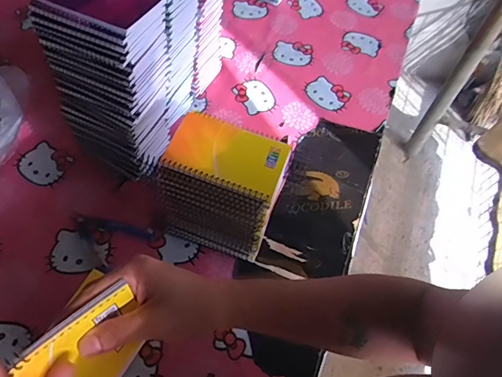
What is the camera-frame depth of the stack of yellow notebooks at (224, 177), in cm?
55.8
